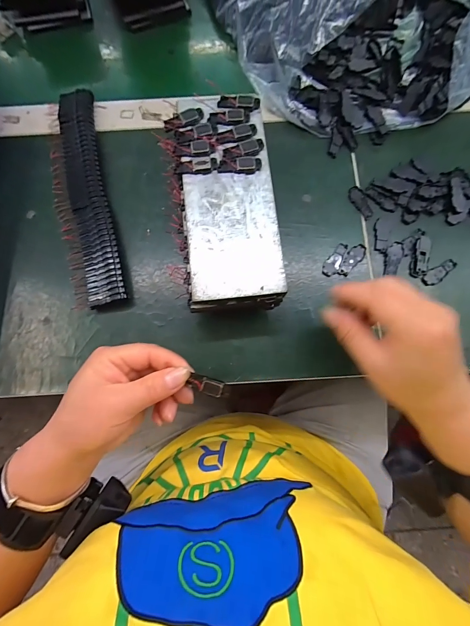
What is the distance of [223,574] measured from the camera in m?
0.194

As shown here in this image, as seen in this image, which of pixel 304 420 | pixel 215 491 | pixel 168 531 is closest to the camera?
pixel 168 531

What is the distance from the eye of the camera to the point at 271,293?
0.791 feet

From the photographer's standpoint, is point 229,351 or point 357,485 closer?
point 229,351

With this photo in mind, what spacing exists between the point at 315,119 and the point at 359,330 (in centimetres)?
25.3

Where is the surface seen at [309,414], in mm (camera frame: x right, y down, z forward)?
(124, 169, 482)

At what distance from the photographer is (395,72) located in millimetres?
336

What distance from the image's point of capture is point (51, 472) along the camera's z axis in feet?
0.690

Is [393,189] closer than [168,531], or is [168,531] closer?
[168,531]

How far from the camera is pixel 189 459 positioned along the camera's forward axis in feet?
1.043

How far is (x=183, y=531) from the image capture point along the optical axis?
215mm

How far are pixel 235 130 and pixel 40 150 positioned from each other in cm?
23.0

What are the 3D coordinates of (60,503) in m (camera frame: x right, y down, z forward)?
(-0.134, 0.146, 0.222)

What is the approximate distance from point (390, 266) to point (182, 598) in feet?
1.069

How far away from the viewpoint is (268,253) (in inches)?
9.72

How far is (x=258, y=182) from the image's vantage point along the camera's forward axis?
26.0 cm

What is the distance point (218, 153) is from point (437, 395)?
0.263 m

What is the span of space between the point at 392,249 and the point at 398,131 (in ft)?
0.485

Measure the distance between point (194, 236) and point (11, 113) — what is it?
0.303 meters

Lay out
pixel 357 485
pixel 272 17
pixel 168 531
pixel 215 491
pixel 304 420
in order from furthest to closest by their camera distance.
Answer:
pixel 304 420 → pixel 357 485 → pixel 272 17 → pixel 215 491 → pixel 168 531

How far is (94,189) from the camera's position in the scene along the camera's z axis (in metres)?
0.305

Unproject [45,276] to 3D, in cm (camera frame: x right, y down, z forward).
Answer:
(-19.9, -3.8, 30.4)

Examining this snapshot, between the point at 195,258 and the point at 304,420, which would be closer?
the point at 195,258
